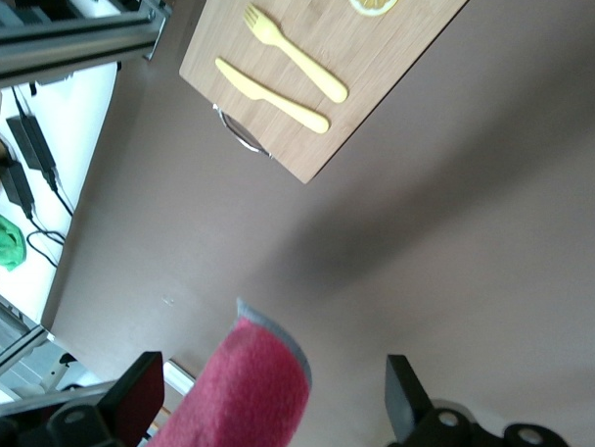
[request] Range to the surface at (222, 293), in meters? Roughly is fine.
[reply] ~0.77 m
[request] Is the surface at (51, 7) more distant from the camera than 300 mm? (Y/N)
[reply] Y
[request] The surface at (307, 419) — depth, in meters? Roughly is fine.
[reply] ~0.90 m
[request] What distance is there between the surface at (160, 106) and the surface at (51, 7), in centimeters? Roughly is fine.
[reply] ~19 cm
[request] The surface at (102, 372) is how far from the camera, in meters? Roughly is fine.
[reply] ~1.26 m
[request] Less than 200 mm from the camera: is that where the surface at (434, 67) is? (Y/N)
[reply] N
